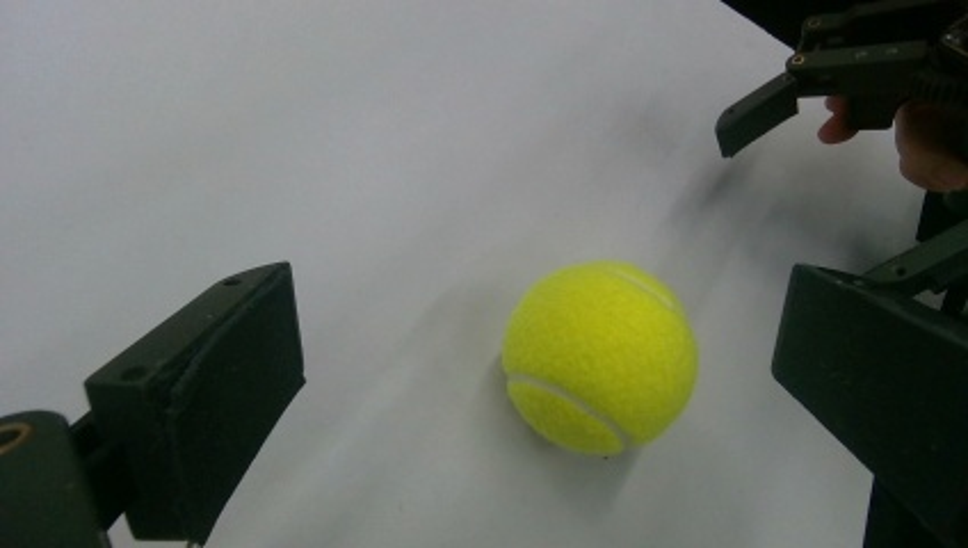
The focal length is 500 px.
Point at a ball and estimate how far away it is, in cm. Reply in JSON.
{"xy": [599, 355], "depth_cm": 14.4}
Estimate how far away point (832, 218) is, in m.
0.30
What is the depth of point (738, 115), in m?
0.23
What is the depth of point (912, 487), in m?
0.07
